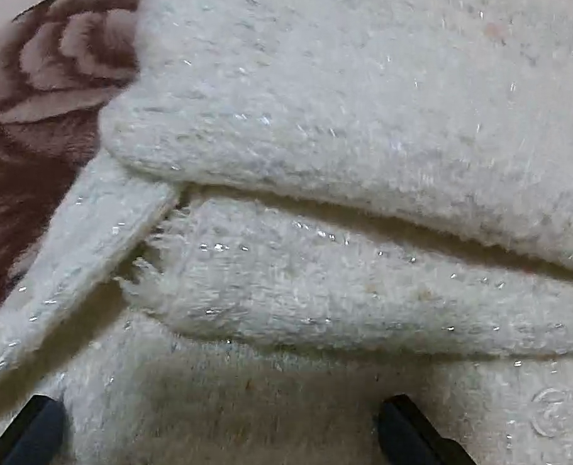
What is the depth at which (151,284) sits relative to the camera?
0.099 m

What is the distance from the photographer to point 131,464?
89mm

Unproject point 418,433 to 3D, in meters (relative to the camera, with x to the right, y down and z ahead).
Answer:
(0.034, 0.047, 0.081)

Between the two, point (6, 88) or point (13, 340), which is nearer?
point (13, 340)

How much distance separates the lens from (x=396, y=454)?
0.284 ft

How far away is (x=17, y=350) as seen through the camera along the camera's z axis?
8.5cm

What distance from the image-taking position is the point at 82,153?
158 mm

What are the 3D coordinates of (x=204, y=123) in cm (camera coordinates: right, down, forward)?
(-2.1, -2.9, 9.8)

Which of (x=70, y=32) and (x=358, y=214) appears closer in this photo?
(x=358, y=214)

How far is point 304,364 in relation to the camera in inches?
4.06

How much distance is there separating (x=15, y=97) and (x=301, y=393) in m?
0.232

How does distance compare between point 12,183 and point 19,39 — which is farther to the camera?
point 19,39

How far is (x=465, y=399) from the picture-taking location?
9.7 cm

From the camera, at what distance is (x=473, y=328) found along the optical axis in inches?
3.82

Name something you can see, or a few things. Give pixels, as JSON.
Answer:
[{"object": "white fuzzy garment", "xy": [373, 109]}]

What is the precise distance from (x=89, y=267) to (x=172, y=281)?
0.024 m

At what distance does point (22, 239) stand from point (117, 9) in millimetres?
182
